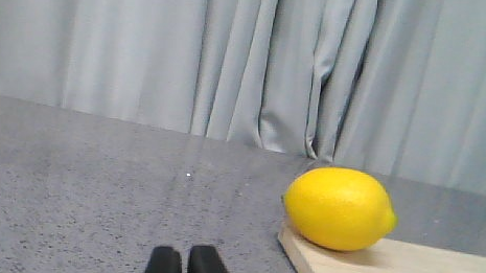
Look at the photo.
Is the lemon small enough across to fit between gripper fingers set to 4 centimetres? no
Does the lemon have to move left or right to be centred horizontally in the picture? left
